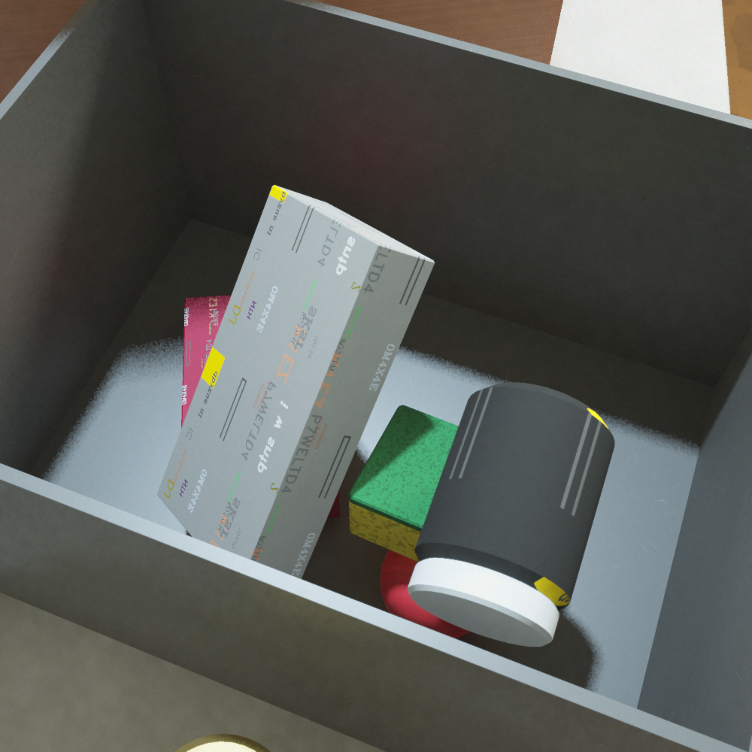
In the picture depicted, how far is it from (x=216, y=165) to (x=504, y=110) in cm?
22.1

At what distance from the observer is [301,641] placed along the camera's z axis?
405mm

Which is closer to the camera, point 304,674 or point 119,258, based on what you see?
point 304,674

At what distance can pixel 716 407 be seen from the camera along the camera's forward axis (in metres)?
0.621

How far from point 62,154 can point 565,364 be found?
343 millimetres

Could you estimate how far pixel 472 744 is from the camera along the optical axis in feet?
1.451

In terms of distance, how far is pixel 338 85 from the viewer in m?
0.555

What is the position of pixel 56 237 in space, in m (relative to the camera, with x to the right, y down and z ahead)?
(-0.181, -0.078, 0.553)

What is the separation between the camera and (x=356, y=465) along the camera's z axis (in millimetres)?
620

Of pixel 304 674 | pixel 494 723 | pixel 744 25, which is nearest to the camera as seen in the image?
pixel 494 723

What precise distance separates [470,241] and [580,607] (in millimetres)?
234

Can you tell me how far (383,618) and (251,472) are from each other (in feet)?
0.500

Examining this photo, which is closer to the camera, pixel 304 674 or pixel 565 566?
pixel 565 566

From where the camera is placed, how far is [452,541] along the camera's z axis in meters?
0.417

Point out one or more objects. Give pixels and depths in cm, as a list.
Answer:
- jar (512, 513): 41.5 cm

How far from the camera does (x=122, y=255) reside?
637mm

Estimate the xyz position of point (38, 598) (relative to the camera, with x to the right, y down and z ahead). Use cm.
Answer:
(-18.8, 12.4, 54.6)

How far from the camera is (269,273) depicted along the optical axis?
0.494m
